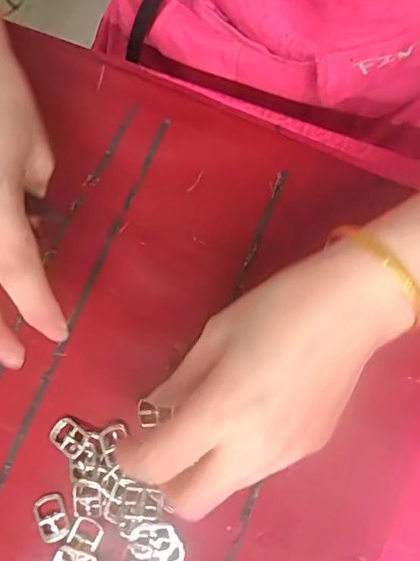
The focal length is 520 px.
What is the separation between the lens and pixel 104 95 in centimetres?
30.5

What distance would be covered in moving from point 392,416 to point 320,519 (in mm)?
62

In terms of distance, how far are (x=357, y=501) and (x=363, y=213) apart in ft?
0.50

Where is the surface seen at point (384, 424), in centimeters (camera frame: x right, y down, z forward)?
(8.9, 7.4, 26.7)

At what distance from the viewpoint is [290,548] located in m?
0.25

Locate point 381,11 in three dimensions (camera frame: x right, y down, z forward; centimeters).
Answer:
(7.9, -12.4, 23.2)

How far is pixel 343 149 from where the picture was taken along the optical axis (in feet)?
1.06

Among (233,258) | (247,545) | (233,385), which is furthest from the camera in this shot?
(233,258)

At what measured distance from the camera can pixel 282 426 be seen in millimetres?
193

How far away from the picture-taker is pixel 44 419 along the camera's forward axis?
10.40 inches

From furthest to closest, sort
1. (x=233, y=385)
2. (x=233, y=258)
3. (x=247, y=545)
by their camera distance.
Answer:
1. (x=233, y=258)
2. (x=247, y=545)
3. (x=233, y=385)

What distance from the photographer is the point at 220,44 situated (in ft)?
1.20

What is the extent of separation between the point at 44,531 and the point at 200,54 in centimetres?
32.0

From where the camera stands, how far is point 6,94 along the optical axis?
0.744 feet

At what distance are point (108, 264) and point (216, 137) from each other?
99 millimetres

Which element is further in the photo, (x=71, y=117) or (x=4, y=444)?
(x=71, y=117)

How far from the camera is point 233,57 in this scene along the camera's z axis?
0.37 m

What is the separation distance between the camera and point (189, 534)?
252 mm

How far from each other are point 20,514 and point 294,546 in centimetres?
13.2

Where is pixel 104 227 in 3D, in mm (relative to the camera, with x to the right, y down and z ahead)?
(-58, -30, 287)

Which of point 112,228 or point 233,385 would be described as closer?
point 233,385

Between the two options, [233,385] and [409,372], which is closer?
[233,385]

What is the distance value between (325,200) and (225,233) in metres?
0.06
